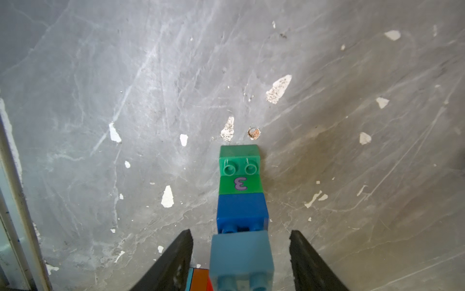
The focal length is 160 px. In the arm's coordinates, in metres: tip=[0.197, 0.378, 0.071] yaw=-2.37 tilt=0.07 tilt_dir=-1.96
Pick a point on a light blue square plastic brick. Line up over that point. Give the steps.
Light blue square plastic brick: pixel (240, 254)
Spot straight below the gripper: (238, 239)
Offset right in the picture ≈ 0.000 m
Offset up in the picture ≈ 0.000 m
Picture right, in the arm's axes = (cos(yaw), sin(yaw)) = (cos(-2.37), sin(-2.37)) = (-0.717, -0.697)
Picture up, in the arm's axes = (-sin(yaw), cos(yaw)) = (0.697, -0.717)
Move = offset right * picture right + offset up * picture up = 0.000 * (-0.717, -0.697) + 0.000 * (0.697, -0.717) = (0.000, 0.000) m
Target = tip + move = (0.197, 0.378) + (0.000, 0.000) = (0.197, 0.378) m
Distance to move = sqrt(0.000^2 + 0.000^2) = 0.000 m
Already lined up (within 0.02 m)? 0.000 < 0.02, so yes
